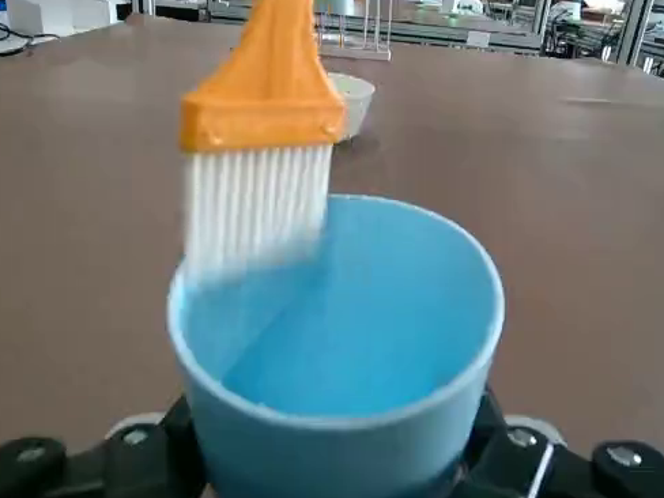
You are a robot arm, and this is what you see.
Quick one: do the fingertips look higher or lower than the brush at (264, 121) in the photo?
lower
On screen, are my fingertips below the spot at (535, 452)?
no
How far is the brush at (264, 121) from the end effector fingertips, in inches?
3.3
